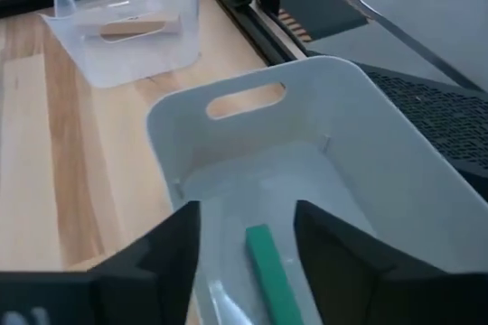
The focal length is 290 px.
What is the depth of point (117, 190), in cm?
23.5
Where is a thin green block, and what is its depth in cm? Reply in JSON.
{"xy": [284, 312], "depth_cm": 16.1}
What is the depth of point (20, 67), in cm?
33.1
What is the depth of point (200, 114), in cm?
19.4
